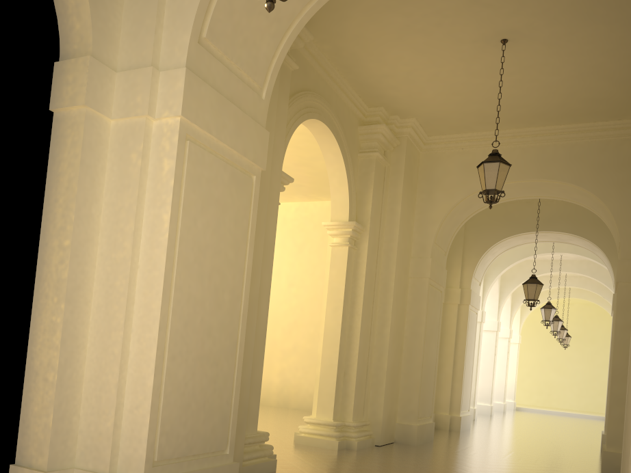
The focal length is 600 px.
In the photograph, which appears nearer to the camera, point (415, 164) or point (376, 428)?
point (376, 428)

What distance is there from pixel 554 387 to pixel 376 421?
2771cm

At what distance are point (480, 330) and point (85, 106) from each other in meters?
18.7

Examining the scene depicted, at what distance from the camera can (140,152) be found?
542 cm

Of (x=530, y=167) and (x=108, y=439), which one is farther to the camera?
(x=530, y=167)

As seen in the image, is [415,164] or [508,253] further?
[508,253]

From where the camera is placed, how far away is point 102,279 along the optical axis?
5310 millimetres

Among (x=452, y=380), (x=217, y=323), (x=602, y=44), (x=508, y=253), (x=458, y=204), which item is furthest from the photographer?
(x=508, y=253)

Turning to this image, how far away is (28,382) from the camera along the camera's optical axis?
5.04 m

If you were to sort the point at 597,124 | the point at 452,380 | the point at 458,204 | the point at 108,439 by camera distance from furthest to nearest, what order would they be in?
1. the point at 452,380
2. the point at 458,204
3. the point at 597,124
4. the point at 108,439

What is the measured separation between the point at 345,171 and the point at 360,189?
2.51ft

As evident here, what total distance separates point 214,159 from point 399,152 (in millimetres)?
7448

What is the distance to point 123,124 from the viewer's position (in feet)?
18.3

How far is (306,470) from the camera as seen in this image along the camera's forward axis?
26.7ft

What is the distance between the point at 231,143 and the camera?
6.09 metres

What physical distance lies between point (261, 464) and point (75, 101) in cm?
486

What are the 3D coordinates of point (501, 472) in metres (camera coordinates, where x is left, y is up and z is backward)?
(-3.14, -3.93, -9.62)

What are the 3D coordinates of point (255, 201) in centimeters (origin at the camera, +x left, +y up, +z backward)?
(64, 37, -654)

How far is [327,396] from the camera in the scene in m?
11.0

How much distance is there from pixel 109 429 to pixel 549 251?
19196 millimetres

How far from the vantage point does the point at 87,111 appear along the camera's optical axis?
5406mm

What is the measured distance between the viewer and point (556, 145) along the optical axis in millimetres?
12442

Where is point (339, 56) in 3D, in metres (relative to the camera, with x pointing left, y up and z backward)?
(-0.39, 2.91, -10.49)
